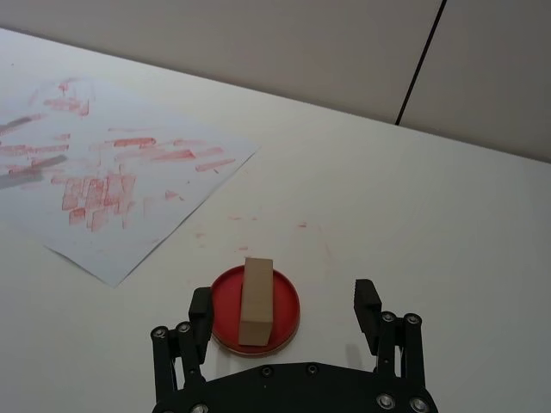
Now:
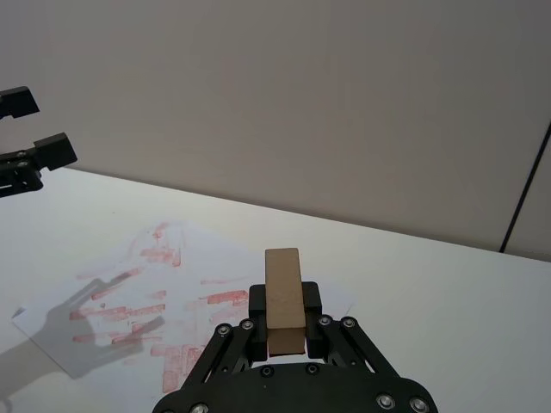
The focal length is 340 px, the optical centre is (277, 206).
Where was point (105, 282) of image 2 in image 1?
[2, 124]
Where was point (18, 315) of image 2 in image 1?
out of view
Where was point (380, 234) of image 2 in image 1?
[294, 103]
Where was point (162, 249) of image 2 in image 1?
[68, 100]
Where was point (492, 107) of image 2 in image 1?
out of view
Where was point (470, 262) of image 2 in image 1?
[369, 129]
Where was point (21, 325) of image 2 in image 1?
out of view
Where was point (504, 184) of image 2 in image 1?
[407, 55]
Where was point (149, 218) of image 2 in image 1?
[55, 73]
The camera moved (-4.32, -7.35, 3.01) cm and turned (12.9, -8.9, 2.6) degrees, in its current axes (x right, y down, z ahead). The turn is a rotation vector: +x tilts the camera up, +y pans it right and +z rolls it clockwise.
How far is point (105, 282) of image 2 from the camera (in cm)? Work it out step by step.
Same point in image 1: (2, 124)
Lens distortion: small
With the camera's turn undone = (2, 124) rotated by (-12.9, 8.9, -2.6) degrees = (84, 216)
Disparity in y = 216 - 282 = -66 px
Pixels from centre = 216 - 206 = 10 px
Depth = (focal length × move down - pixels from centre × move ahead) / disparity = (340 × (-7.35) - 10 × 3.01) / (-66) = (-2499 - 30.1) / (-66) = -2529.1 / (-66) = 38.3 cm
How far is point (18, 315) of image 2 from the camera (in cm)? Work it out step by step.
Same point in image 1: out of view, so can't triangulate
Estimated depth ≈ 34.0 cm
